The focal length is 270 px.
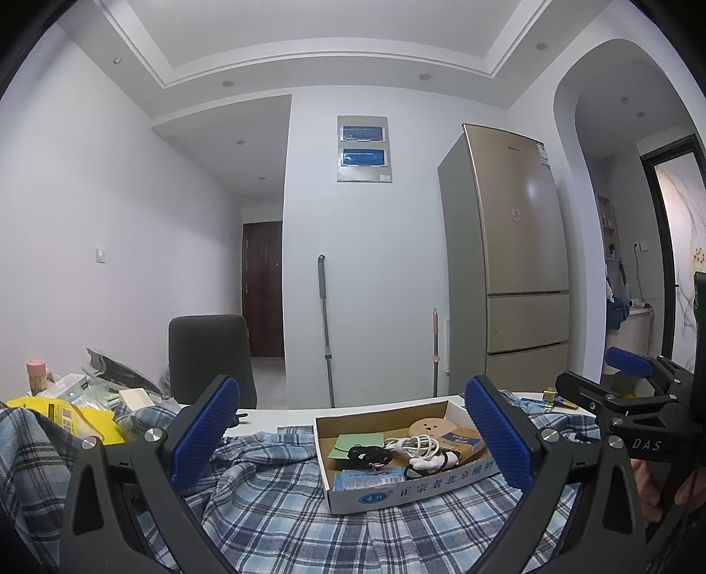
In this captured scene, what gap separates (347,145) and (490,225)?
3.329 ft

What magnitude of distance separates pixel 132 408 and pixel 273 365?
12.025ft

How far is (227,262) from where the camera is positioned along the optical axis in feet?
11.546

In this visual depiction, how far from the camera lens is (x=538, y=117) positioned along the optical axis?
123.3 centimetres

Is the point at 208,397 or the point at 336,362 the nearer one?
the point at 208,397

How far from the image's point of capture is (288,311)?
4.866 ft

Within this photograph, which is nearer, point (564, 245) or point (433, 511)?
point (433, 511)

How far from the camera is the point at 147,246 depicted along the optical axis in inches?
68.08

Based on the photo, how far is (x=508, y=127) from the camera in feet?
5.154

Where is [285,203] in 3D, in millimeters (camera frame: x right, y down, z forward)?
(-393, -556, 1491)

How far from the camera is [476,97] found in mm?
1509

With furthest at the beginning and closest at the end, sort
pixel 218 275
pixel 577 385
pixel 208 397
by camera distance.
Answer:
pixel 218 275 > pixel 577 385 > pixel 208 397

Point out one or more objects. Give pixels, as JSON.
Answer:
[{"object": "crinkly yellow plastic bag", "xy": [66, 417]}]

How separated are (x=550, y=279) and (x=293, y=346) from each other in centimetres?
139.0

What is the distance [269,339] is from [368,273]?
115.31 inches

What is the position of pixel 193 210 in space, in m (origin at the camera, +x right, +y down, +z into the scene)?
(-1.737, -0.952, 2.482)

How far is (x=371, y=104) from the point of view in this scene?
59.58 inches

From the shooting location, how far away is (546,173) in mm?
1028
